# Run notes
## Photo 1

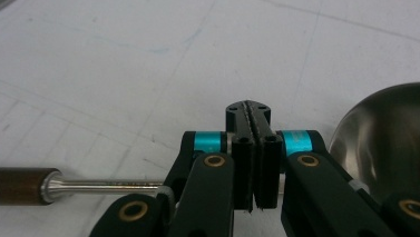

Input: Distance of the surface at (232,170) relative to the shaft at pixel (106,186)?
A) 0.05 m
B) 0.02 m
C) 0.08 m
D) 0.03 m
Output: C
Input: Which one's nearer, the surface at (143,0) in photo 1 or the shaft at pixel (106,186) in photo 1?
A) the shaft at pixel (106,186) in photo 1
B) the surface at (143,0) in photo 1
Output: A
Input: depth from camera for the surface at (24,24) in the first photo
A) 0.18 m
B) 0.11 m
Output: A
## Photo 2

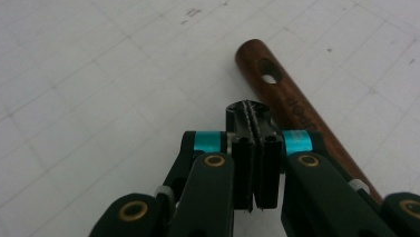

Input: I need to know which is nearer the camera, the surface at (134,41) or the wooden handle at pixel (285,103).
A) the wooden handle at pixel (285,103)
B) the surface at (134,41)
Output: A
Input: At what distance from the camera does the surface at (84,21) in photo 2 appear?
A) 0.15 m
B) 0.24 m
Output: A
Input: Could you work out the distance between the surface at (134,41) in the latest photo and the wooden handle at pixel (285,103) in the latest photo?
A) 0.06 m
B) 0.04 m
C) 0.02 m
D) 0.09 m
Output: D
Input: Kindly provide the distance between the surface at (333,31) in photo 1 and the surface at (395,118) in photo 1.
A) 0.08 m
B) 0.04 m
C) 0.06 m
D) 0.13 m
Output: A
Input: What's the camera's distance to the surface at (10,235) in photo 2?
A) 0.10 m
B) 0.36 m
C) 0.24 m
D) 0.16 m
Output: A
